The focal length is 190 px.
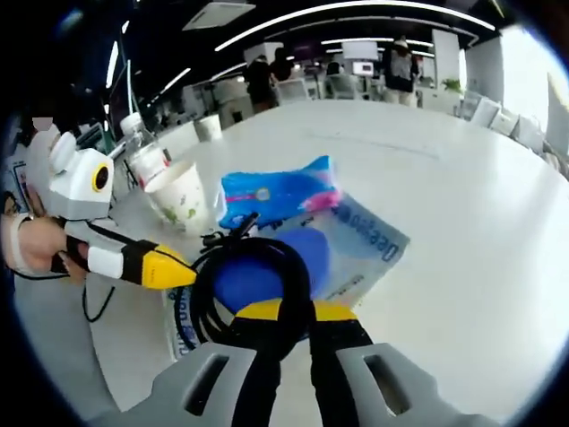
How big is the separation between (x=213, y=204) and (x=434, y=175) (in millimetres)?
340

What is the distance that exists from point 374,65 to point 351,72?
1.385 feet

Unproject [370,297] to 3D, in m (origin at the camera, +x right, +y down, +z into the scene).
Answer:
(0.065, 0.064, 0.124)

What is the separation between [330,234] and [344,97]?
2905 mm

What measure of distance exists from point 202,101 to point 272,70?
89.85 inches

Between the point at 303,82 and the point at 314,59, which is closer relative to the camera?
the point at 303,82

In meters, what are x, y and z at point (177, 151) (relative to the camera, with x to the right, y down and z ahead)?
(-1.112, -0.648, 1.678)

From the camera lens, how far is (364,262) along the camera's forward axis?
13.6 cm

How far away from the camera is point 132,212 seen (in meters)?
0.338

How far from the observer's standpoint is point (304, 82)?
2.177 metres

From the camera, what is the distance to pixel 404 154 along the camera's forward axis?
0.281 metres

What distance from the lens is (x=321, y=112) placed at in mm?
615

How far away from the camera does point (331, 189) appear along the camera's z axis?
186 mm

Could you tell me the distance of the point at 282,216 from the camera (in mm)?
187

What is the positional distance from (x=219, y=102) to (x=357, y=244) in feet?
15.848

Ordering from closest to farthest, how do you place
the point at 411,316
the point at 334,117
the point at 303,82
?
the point at 411,316 → the point at 334,117 → the point at 303,82

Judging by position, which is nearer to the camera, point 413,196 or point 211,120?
point 413,196

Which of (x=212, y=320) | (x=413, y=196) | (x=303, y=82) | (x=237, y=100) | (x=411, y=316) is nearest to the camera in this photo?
(x=411, y=316)

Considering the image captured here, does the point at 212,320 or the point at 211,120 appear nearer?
the point at 212,320

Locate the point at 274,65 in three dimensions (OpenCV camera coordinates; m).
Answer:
(-0.186, -2.346, 2.330)

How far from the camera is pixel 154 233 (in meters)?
0.248

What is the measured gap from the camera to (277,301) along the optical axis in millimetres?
101

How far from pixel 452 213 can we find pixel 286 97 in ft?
9.401
